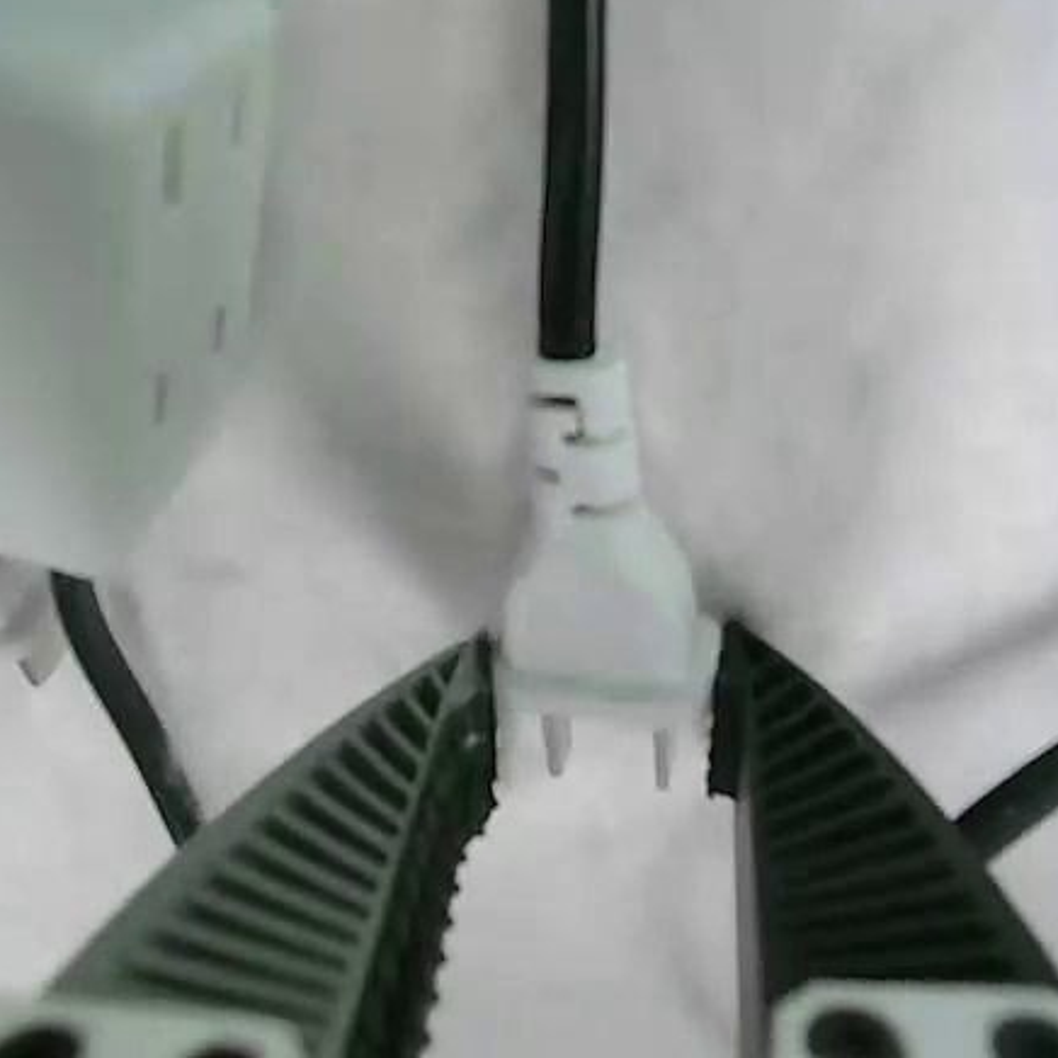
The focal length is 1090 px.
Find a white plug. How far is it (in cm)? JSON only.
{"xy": [610, 634], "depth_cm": 11.2}
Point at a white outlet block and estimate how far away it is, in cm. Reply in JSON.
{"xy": [59, 76], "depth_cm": 8.0}
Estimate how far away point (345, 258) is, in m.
0.11
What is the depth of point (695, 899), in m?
0.14
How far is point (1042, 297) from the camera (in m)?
0.09
